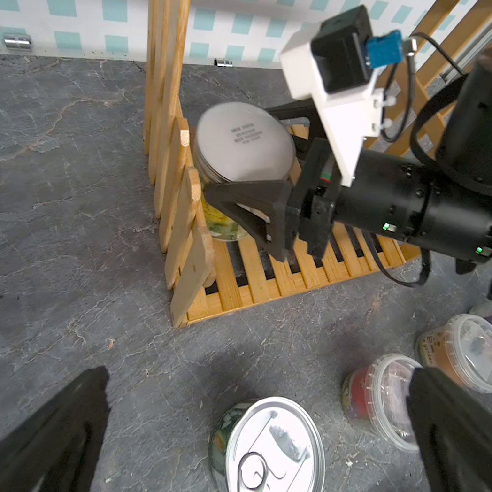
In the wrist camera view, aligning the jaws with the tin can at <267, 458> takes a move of one centimetre right and sixteen centimetres down.
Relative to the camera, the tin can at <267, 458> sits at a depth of twenty-two centimetres.
